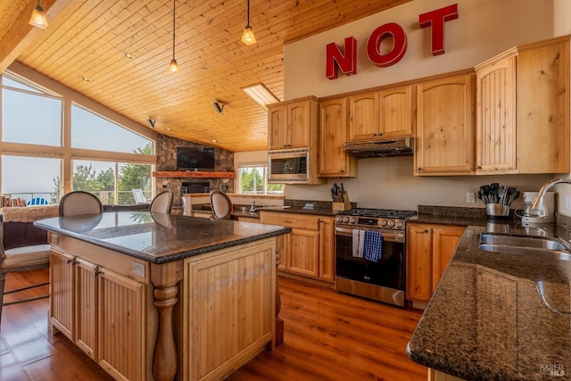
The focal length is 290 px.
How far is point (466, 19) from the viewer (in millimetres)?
3045

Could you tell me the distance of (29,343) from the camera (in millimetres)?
2252

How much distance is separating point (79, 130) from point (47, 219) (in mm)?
6314

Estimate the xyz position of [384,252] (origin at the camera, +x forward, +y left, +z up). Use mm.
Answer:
(2996, -1032, -648)

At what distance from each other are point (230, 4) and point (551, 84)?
340 centimetres

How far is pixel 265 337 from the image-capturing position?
208cm

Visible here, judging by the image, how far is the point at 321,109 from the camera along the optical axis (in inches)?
151

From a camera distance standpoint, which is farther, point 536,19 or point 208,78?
point 208,78

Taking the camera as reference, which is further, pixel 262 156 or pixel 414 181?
pixel 262 156

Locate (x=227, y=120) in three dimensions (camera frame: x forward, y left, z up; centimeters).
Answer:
(748, 151, 183)

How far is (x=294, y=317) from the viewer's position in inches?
108

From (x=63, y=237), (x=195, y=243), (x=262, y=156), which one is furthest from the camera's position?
(x=262, y=156)

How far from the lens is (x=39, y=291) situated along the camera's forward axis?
3.40 metres

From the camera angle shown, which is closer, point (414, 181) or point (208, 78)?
point (414, 181)

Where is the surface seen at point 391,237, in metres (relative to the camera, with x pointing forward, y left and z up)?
(2.93, -1.07, -0.48)

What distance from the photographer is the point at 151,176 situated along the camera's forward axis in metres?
9.16

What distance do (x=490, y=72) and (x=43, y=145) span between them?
8825 mm

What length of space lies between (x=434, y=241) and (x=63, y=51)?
7.00m

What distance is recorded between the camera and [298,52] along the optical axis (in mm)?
4297

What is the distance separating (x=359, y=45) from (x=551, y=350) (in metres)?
3.89

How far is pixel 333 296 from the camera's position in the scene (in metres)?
3.24

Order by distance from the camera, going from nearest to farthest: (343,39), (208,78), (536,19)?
(536,19)
(343,39)
(208,78)

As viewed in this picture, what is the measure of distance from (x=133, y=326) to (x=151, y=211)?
6.84 feet
